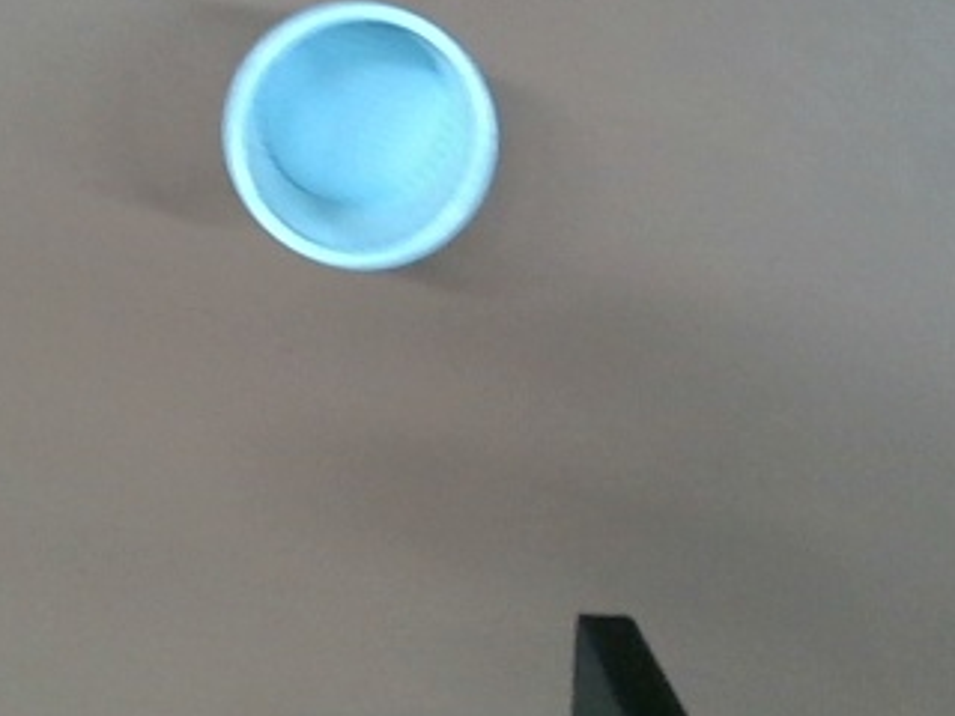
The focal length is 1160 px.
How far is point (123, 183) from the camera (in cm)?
49.4
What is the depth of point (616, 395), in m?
0.514
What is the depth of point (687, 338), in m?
0.510
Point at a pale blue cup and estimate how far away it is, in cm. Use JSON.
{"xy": [359, 111], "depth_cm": 48.3}
